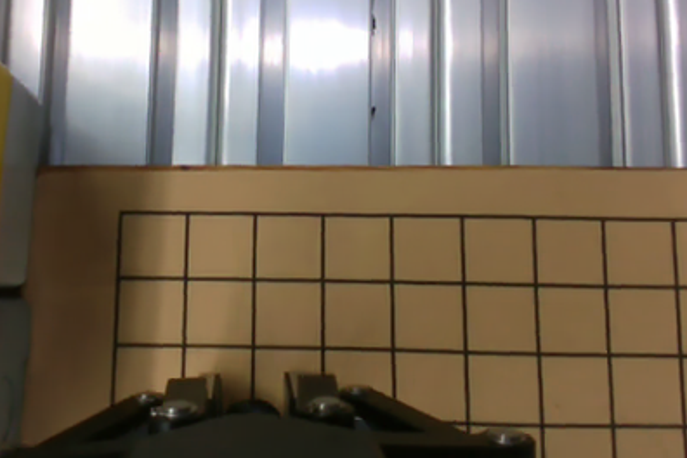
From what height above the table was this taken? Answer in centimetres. 27.3 centimeters
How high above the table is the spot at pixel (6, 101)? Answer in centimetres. 3.8 centimeters
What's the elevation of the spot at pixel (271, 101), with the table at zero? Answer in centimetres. 0.0 centimeters
